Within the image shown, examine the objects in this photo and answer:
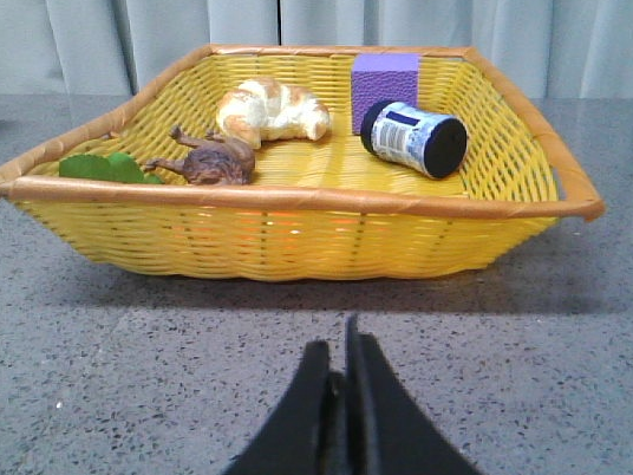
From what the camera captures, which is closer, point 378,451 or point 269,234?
point 378,451

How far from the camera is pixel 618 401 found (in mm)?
233

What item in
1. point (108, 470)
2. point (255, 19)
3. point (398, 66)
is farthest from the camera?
point (255, 19)

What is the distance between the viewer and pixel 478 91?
0.499 m

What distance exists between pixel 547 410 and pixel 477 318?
0.065 metres

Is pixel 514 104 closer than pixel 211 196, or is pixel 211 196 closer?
pixel 211 196

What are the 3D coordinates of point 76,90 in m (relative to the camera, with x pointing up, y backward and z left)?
(0.191, -0.763, 0.311)

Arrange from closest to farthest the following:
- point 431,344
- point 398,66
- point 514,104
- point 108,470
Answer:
1. point 108,470
2. point 431,344
3. point 514,104
4. point 398,66

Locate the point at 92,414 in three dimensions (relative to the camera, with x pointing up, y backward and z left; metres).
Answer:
(-0.069, -0.235, 0.088)

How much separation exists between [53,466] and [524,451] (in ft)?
0.551

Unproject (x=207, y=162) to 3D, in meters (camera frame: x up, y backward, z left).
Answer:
(0.050, -0.390, 0.073)

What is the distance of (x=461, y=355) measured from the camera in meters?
0.261

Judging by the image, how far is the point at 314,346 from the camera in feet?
0.361

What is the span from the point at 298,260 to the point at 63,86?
24.13 inches

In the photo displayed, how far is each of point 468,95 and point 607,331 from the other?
30.9 centimetres

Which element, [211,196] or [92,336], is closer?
[211,196]

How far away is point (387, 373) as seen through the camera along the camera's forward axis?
0.096 m

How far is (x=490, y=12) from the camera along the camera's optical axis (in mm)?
691

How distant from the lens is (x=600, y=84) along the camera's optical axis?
2.333ft

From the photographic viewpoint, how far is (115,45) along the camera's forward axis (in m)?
0.736

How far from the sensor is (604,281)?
0.317 metres

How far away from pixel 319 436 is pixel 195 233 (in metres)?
0.206

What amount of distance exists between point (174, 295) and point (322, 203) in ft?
0.350
